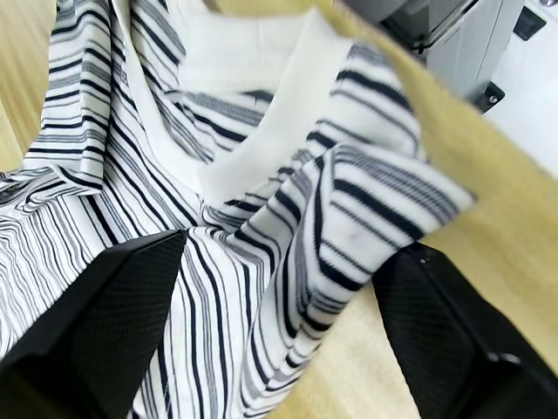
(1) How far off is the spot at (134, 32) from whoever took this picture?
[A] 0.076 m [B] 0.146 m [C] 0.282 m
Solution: B
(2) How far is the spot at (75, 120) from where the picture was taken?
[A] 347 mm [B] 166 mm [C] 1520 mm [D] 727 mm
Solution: B
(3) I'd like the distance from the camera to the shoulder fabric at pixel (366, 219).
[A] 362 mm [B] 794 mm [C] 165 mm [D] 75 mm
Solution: D
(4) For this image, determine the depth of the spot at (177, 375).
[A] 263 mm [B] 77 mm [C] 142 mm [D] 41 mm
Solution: C
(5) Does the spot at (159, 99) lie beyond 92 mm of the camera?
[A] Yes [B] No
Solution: A
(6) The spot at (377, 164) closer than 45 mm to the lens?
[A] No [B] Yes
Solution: A
